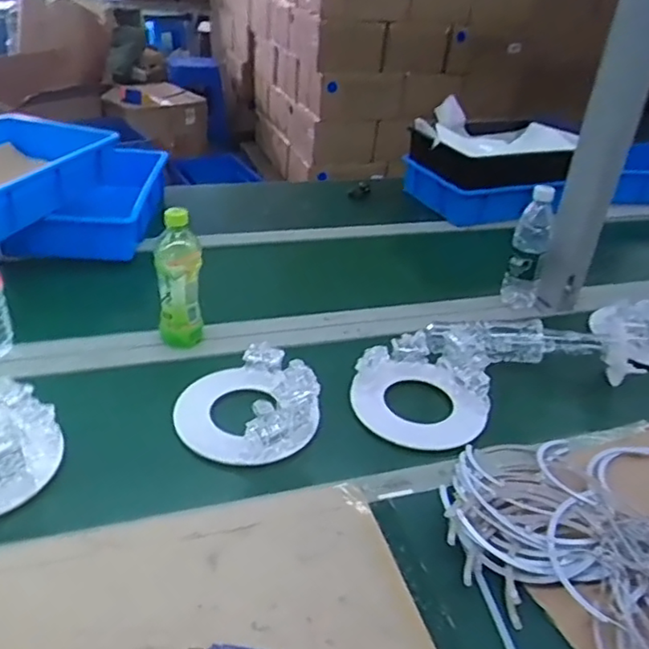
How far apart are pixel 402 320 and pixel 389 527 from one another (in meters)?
0.46

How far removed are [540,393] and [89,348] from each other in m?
0.72

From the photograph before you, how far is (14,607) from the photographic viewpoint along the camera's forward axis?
0.64 m

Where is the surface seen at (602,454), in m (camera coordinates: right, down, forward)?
(0.365, 0.171, 0.832)

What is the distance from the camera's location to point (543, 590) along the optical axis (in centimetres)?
65.8

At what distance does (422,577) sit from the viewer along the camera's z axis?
0.67 m

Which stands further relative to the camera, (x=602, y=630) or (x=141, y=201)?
(x=141, y=201)

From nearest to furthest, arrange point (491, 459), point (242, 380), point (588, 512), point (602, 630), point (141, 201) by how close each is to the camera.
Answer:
point (602, 630) < point (588, 512) < point (491, 459) < point (242, 380) < point (141, 201)

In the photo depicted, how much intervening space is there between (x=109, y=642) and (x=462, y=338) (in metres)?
0.63

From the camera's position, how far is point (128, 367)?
3.209 ft

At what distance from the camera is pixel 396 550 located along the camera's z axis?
0.69 metres

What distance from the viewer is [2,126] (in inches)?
52.35

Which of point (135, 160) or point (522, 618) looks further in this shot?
point (135, 160)

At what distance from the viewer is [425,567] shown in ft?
2.21

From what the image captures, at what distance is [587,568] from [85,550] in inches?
21.15

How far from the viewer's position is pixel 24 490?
73.1 centimetres

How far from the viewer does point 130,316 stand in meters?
1.31

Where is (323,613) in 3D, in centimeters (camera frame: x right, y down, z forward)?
(-0.1, 28.7, 62.9)

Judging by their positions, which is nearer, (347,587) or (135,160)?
(347,587)

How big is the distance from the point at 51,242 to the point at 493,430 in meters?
0.91

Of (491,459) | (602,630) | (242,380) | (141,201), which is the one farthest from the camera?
(141,201)

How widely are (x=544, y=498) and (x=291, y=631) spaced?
1.083 ft

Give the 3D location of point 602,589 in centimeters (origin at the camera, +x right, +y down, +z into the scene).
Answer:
(28.9, 27.6, 65.8)
